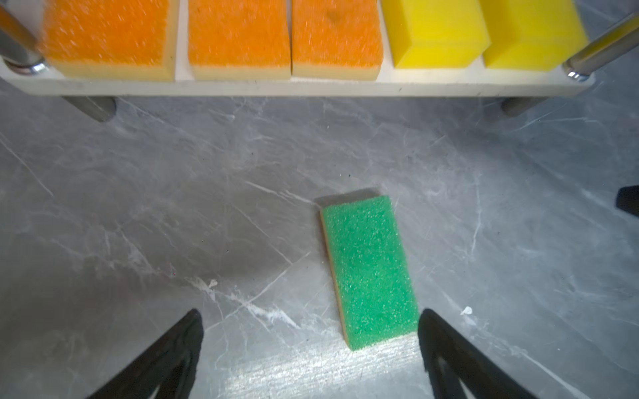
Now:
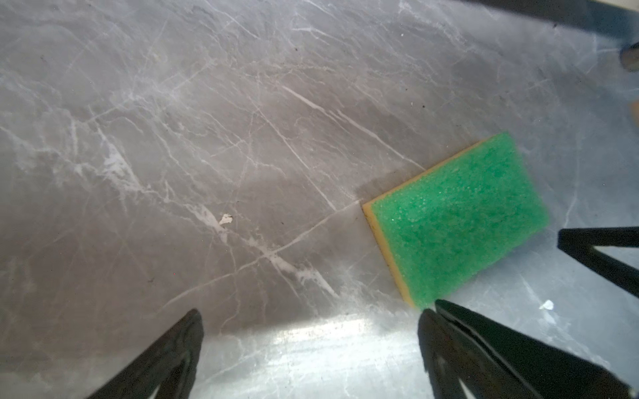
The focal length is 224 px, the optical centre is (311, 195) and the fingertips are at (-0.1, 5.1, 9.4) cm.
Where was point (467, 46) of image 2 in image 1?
[378, 124]
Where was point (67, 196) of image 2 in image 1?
[105, 284]
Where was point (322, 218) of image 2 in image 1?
[282, 271]
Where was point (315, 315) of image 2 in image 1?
[283, 344]
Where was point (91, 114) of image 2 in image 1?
[117, 225]
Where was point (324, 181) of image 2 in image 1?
[281, 244]
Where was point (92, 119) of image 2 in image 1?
[118, 229]
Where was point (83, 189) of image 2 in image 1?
[115, 278]
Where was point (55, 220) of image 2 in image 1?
[98, 302]
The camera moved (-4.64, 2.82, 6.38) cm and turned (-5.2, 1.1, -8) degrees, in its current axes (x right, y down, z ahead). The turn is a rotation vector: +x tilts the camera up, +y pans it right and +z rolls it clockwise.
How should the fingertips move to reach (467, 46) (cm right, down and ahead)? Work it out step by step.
Match in image 1: (378, 124)
Lens distortion: small
Corrected for the turn = (378, 124) rotated by (5.2, -1.1, 8) degrees = (386, 112)
Shift in x = 386 - 467 = -81 px
Pixels from centre = 386 - 311 = 75 px
Depth = (focal length · move right - pixels from centre · move ahead) / shift = (224 · (-4.64) - 75 · 6.38) / (-81) = (-1039.36 - 478.5) / (-81) = -1517.86 / (-81) = 18.7 cm
Right of the camera ≈ 13.0 cm
Down from the camera ≈ -11.7 cm
From the fingertips = (right, down, depth) - fingertips = (13.0, -11.7, 18.7) - (-0.1, 5.1, 9.4) = (13.1, -16.8, 9.3) cm
Between the fingers? no
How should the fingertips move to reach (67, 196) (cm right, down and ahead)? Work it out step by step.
Match in image 1: (105, 284)
Lens distortion: small, but non-square pixels can throw off triangulation
Estimated depth ≈ 12.7 cm
Right of the camera = (x - centre x) · depth / focal length = (67 - 311) · 12.7 / 224 = -13.8 cm
Down from the camera = (y - centre y) · depth / focal length = (196 - 195) · 12.7 / 224 = 0.1 cm
From the fingertips = (right, down, depth) - fingertips = (-13.8, 0.1, 12.7) - (-0.1, 5.1, 9.4) = (-13.7, -5.0, 3.3) cm
Between the fingers? no
